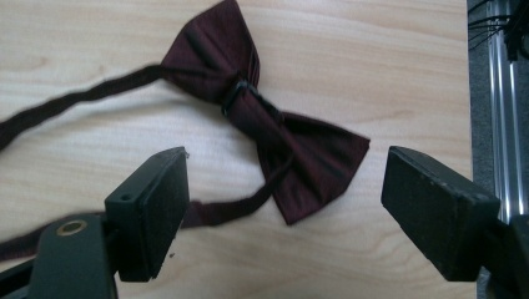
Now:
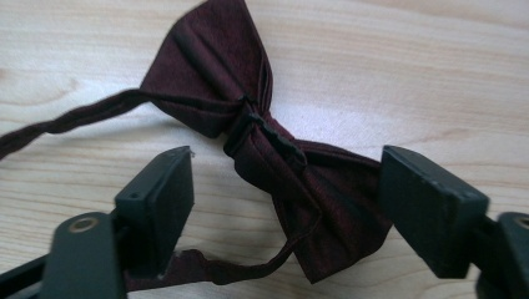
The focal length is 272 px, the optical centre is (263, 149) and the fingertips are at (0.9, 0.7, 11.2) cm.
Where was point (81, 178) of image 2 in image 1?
[102, 143]
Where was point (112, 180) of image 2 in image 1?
[128, 145]
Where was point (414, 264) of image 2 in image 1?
[375, 215]
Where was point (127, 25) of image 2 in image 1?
[147, 28]
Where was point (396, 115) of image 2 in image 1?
[357, 98]
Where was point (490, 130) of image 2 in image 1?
[431, 111]
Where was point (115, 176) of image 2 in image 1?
[130, 142]
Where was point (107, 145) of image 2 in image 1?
[126, 117]
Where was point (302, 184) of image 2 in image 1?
[281, 133]
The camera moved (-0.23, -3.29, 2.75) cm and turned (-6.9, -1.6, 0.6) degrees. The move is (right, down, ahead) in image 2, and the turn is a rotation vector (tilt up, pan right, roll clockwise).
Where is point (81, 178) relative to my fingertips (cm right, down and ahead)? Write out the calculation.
Same point in image 1: (102, 143)
Lens distortion: small
Corrected for the turn = (102, 143) rotated by (6.9, 1.6, -0.6) degrees = (110, 112)
Parallax in y = 112 − 178 = -66 px
Pixels from centre = 112 − 149 = -37 px
Depth = (focal length × move down − pixels from centre × move ahead) ÷ parallax = (272 × (-3.29) − (-37) × 2.75) ÷ (-66) = (-894.88 − (-101.75)) ÷ (-66) = -793.13 ÷ (-66) = 12.0 cm
Right of the camera = (x − centre x) × depth ÷ focal length = (81 − 263) × 12.0 ÷ 272 = -8.0 cm
Down from the camera = (y − centre y) × depth ÷ focal length = (178 − 149) × 12.0 ÷ 272 = 1.3 cm
From the fingertips = (right, down, depth) − fingertips = (-8.0, 1.3, 12.0) − (0.9, 0.7, 11.2) = (-8.9, 0.6, 0.8) cm
Would the fingertips close on that exact spot? no
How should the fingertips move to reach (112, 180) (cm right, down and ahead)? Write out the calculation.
Same point in image 1: (128, 145)
Lens distortion: small
Corrected for the turn = (128, 145) rotated by (6.9, 1.6, -0.6) degrees = (136, 114)
Parallax in y = 114 − 180 = -66 px
Pixels from centre = 114 − 149 = -35 px
Depth = (focal length × move down − pixels from centre × move ahead) ÷ parallax = (272 × (-3.29) − (-35) × 2.75) ÷ (-66) = (-894.88 − (-96.25)) ÷ (-66) = -798.63 ÷ (-66) = 12.1 cm
Right of the camera = (x − centre x) × depth ÷ focal length = (112 − 263) × 12.1 ÷ 272 = -6.7 cm
Down from the camera = (y − centre y) × depth ÷ focal length = (180 − 149) × 12.1 ÷ 272 = 1.4 cm
From the fingertips = (right, down, depth) − fingertips = (-6.7, 1.4, 12.1) − (0.9, 0.7, 11.2) = (-7.6, 0.7, 0.9) cm
Would the fingertips close on that exact spot? no
